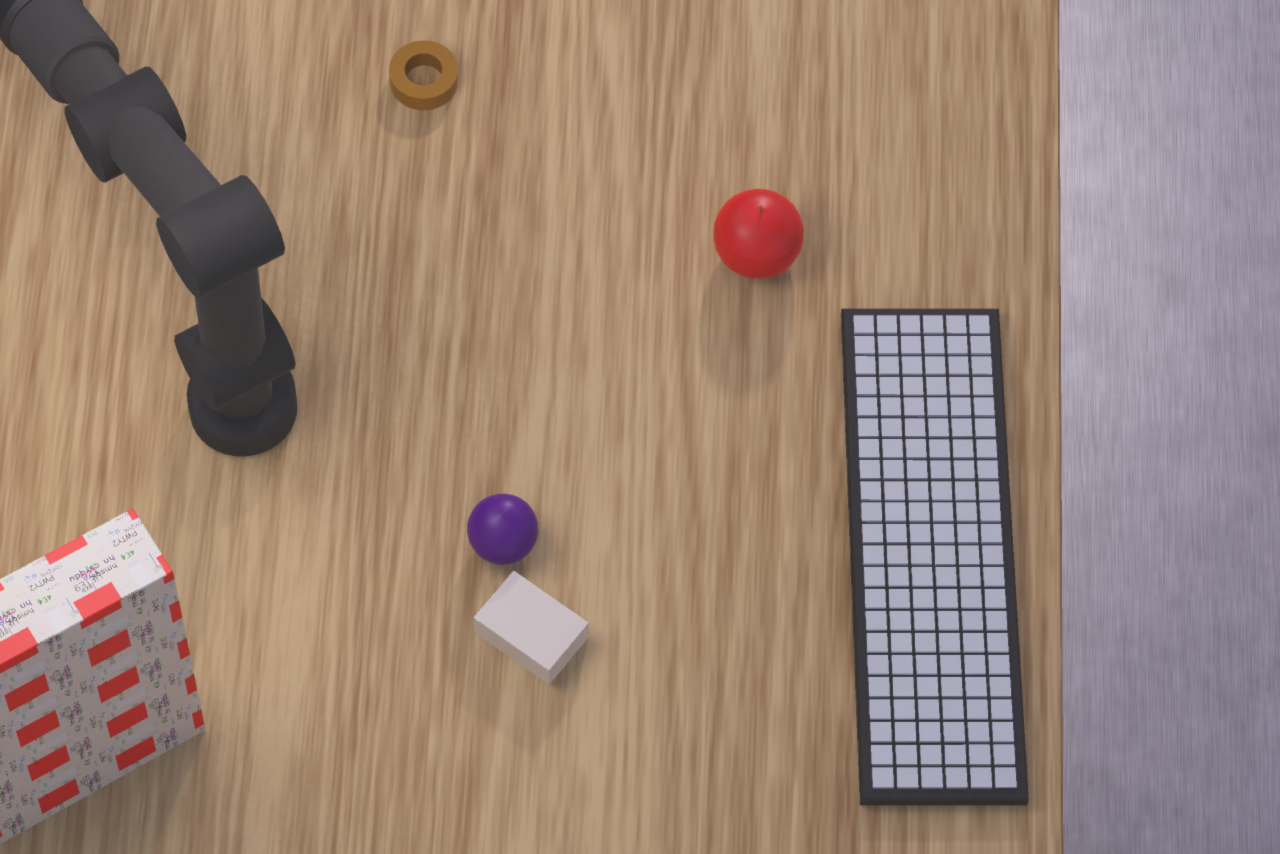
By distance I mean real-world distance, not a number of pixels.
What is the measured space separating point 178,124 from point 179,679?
439 millimetres

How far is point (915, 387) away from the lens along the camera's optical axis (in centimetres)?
309.3

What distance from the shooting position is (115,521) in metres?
2.717

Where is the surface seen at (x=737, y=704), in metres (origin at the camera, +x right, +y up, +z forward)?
(0.076, -0.217, 2.980)

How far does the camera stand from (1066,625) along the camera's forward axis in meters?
3.945

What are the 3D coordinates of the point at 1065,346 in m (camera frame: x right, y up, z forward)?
(0.458, 0.087, 4.096)

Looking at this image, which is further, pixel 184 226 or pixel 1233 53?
pixel 1233 53

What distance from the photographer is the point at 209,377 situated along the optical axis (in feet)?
9.713

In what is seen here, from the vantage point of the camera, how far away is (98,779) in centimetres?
292.0

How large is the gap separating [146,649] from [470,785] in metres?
0.305

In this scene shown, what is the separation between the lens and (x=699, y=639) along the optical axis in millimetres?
3005

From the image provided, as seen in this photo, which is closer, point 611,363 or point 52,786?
point 52,786

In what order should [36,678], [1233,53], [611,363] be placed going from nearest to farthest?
[36,678] → [611,363] → [1233,53]

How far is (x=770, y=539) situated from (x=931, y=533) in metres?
0.129

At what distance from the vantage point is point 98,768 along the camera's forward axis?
290.3 centimetres

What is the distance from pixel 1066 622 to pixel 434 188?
3.466ft

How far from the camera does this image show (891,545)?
3031 mm
